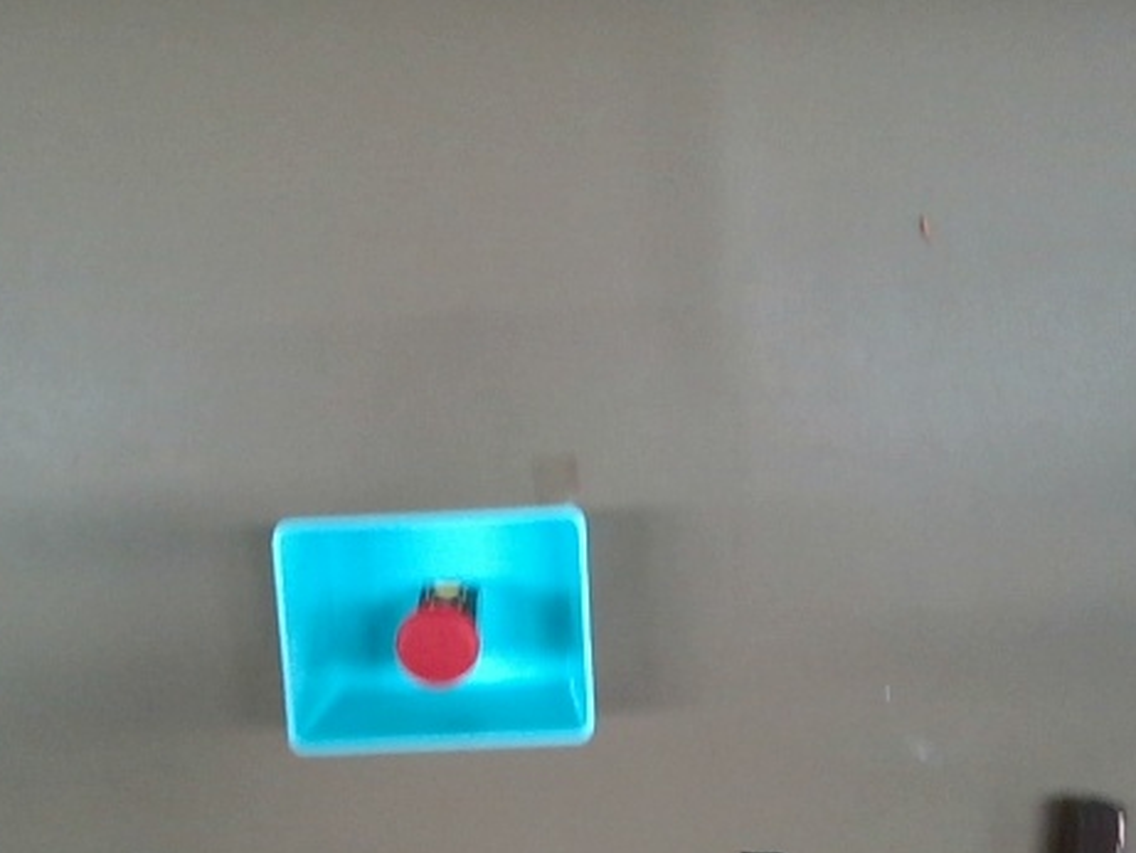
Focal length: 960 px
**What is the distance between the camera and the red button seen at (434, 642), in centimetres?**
The depth of the red button seen at (434, 642) is 43.6 cm.

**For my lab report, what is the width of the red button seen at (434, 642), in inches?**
The span of the red button seen at (434, 642) from edge to edge is 1.5 in.

